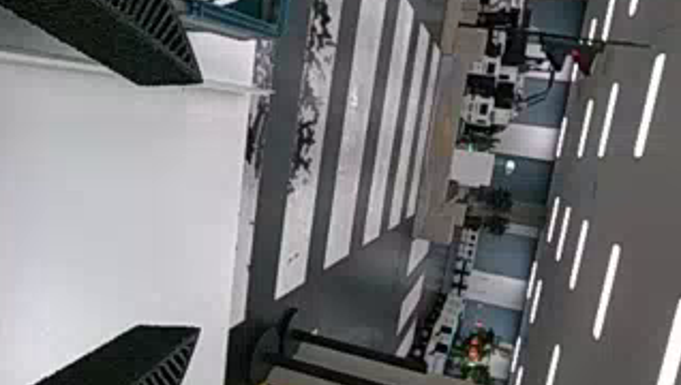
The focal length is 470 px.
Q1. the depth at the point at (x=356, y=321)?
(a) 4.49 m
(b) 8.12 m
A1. a

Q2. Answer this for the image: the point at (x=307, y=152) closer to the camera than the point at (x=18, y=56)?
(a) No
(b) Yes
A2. a

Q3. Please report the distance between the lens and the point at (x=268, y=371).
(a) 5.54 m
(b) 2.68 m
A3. b

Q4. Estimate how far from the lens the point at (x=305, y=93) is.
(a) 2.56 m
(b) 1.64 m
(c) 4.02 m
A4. a

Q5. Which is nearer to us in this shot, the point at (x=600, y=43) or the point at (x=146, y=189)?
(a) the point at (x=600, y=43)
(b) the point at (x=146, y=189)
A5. b

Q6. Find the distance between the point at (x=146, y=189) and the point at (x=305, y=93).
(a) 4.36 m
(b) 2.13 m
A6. b

